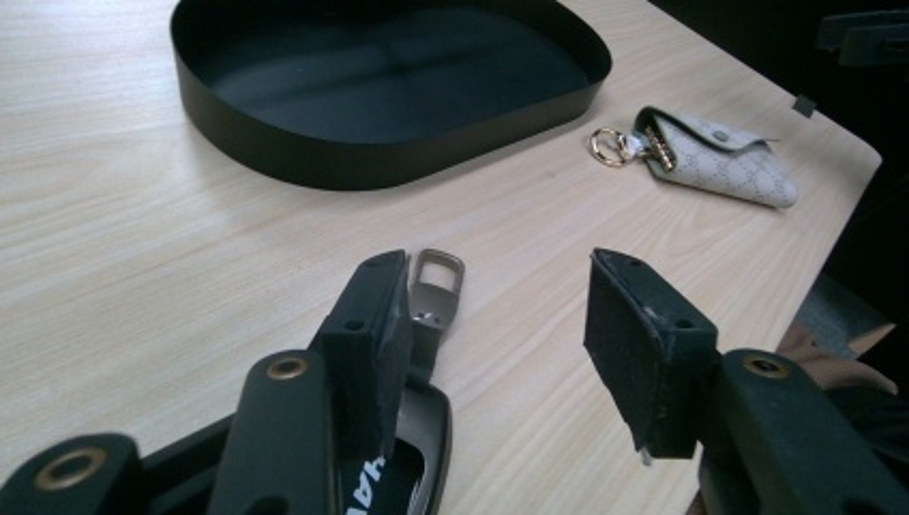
Would a gripper nudging the key pouch straight to the image's vertical midline push it left or right?
[A] left
[B] right
A
Would turning the camera left reduce the error in centring the key pouch?
[A] no
[B] yes
A
